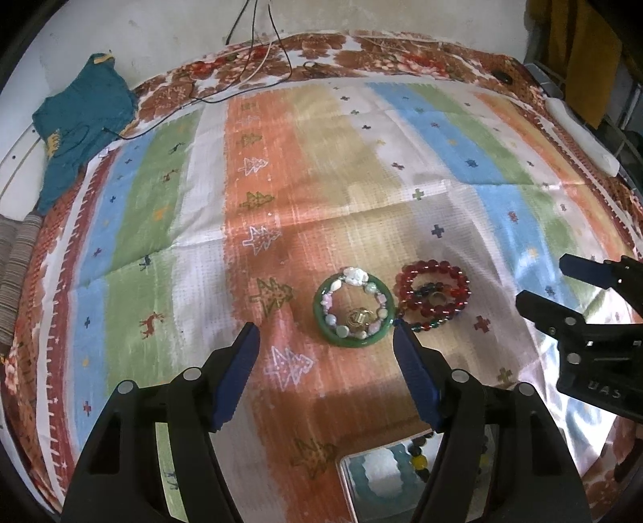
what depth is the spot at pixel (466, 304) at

It's 0.217 meters away.

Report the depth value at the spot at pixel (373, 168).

Its depth is about 0.305 meters.

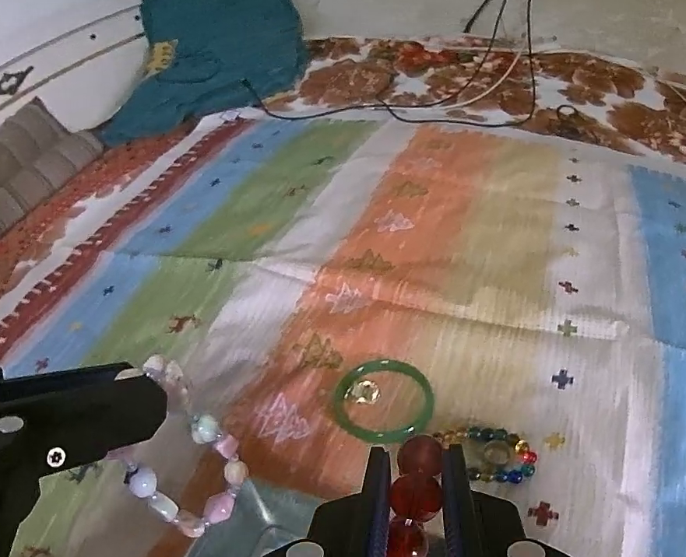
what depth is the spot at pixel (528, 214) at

It's 0.508 meters away.

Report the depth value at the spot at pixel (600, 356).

Its depth is about 0.335 meters.

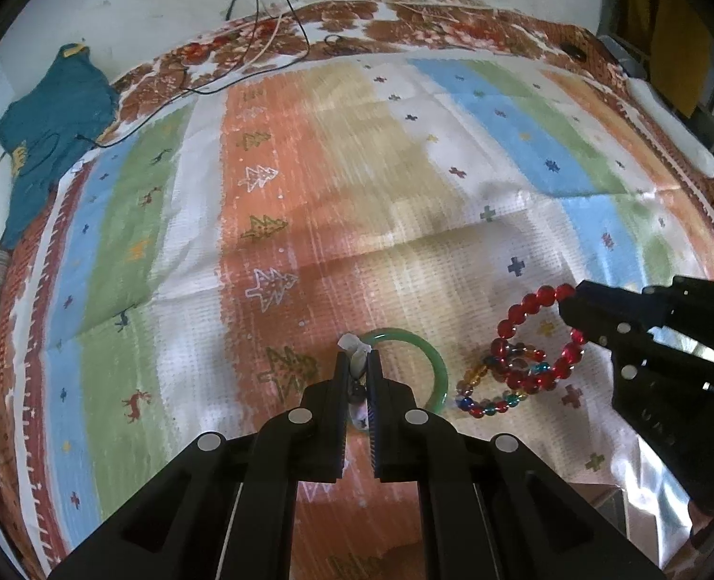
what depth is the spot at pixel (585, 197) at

It's 0.241 meters away.

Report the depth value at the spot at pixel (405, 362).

Its depth is about 0.189 meters.

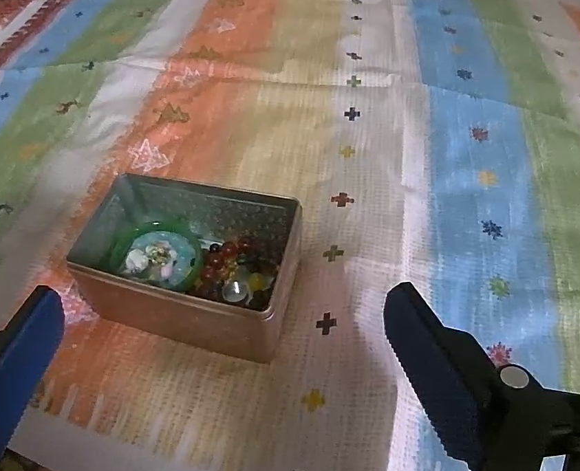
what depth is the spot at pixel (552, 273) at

It's 0.317 meters away.

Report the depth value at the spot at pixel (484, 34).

Its depth is about 0.531 meters.

